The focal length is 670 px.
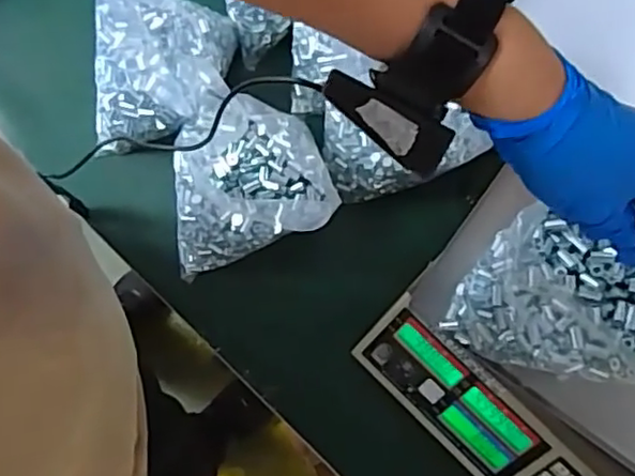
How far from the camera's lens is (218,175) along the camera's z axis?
2.095 ft

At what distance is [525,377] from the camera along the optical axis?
1.858 ft

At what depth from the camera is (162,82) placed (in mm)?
646

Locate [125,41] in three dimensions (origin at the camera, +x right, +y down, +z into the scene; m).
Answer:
(-0.196, -0.201, 0.676)

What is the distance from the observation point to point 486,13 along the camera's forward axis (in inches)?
11.87

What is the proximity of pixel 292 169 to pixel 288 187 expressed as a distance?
0.019m

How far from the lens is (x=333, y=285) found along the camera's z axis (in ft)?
2.313

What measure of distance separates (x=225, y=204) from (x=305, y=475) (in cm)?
82.4

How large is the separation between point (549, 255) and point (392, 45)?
261mm

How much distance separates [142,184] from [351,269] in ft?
0.800

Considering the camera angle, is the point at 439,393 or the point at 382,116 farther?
the point at 439,393

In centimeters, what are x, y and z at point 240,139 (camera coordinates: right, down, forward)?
(-7.4, -9.5, 64.3)

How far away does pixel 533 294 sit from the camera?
50.8cm

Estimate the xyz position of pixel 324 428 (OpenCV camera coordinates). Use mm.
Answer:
(7, 188, 668)

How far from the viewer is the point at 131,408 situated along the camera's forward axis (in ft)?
1.354

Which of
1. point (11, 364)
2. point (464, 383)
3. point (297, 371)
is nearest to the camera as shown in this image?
point (11, 364)

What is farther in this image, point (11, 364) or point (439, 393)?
point (439, 393)

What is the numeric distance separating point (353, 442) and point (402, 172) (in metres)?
0.268

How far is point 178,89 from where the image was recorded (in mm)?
651

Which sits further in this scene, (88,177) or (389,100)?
(88,177)

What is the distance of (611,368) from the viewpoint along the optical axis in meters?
0.496

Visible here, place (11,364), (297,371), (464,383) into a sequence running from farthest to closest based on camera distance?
(297,371), (464,383), (11,364)

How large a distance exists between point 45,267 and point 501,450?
44.3cm
